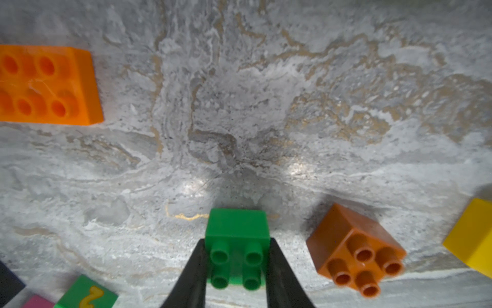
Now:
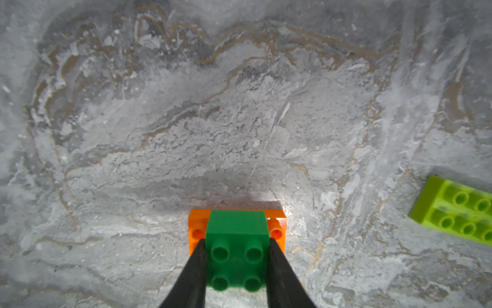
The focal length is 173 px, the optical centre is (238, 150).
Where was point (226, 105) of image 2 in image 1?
out of view
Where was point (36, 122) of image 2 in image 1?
out of view
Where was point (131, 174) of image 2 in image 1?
out of view
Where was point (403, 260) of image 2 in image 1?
[299, 68]
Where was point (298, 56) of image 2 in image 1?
out of view
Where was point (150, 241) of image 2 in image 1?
out of view
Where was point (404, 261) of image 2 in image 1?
[301, 69]
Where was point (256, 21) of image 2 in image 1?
out of view
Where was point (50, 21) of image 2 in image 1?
out of view
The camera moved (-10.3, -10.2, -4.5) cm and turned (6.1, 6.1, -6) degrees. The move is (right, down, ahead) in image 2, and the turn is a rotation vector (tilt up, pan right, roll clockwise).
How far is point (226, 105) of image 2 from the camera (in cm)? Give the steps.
Same point in image 1: out of view, so can't triangulate
Depth by eye ≈ 10.5 cm
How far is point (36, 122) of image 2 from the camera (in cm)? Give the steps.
Same point in image 1: out of view, so can't triangulate
Depth by eye ≈ 10.4 cm
